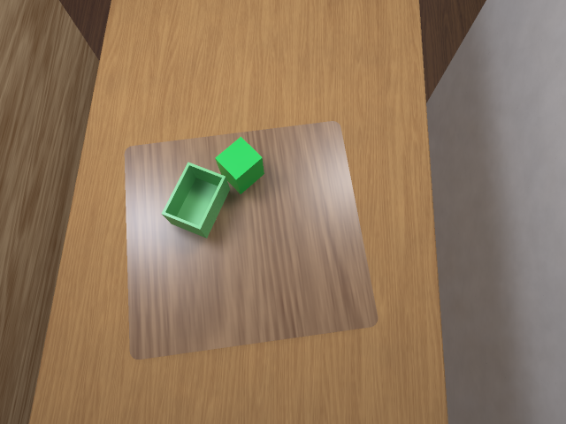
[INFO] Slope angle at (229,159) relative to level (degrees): 0
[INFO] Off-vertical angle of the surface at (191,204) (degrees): 90
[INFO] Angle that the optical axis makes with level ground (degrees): 73
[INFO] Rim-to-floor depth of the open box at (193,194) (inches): 1.8
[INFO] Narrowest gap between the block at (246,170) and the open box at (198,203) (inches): 0.2
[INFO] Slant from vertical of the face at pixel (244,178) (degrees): 1
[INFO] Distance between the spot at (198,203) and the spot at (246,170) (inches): 3.8
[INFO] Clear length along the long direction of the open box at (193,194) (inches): 2.9
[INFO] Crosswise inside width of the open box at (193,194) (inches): 1.9
